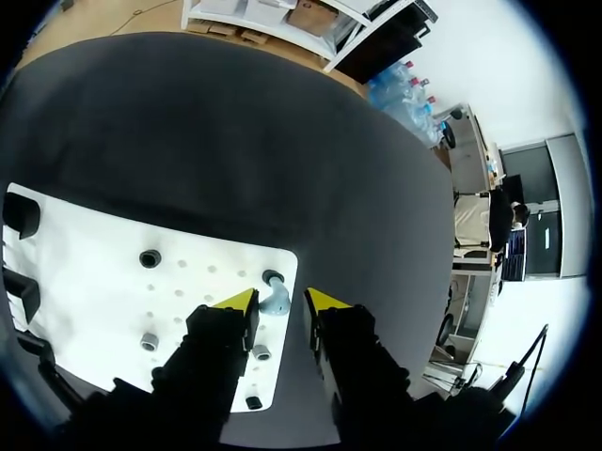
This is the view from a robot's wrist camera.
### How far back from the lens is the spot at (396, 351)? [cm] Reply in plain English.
The spot at (396, 351) has a depth from the camera of 20.9 centimeters.

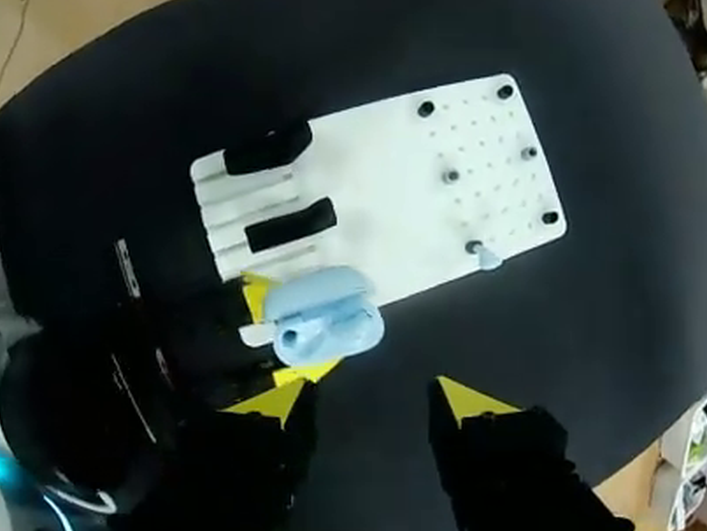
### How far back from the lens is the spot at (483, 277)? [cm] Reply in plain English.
The spot at (483, 277) has a depth from the camera of 30.2 centimeters.

